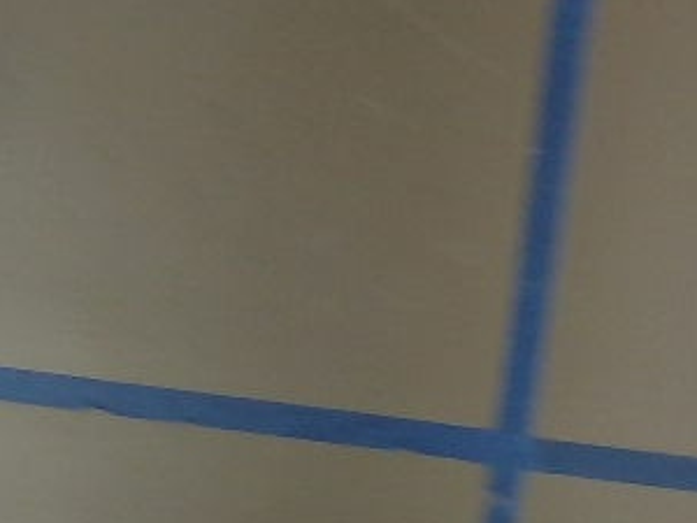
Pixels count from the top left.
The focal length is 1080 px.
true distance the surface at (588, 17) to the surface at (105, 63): 12.0 cm
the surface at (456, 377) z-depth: 28.9 cm
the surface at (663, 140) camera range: 27.5 cm
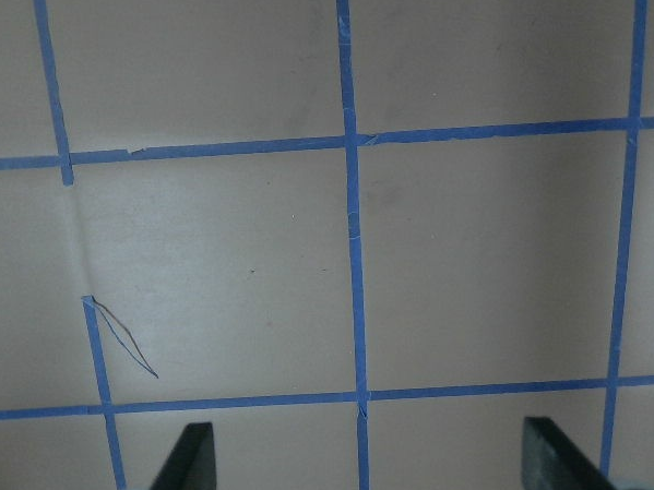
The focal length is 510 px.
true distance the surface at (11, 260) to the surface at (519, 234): 45.5 cm
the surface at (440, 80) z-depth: 42.0 cm
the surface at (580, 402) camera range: 48.7 cm
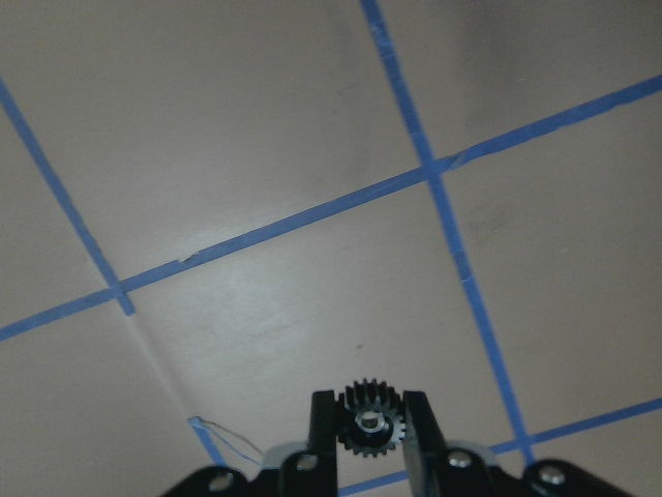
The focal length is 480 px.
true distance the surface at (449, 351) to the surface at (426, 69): 20.5 cm
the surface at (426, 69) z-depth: 30.1 cm
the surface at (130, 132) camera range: 32.1 cm
